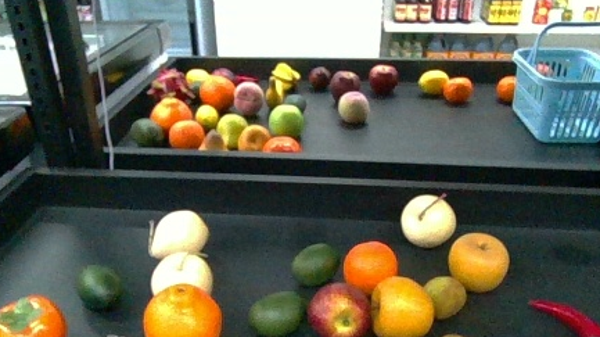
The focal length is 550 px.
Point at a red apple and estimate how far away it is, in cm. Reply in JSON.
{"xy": [338, 312], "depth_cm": 70.8}
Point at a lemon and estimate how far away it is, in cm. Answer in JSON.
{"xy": [402, 308], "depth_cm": 70.7}
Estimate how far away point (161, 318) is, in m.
0.671
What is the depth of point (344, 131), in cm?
140.4
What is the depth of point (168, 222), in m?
0.884
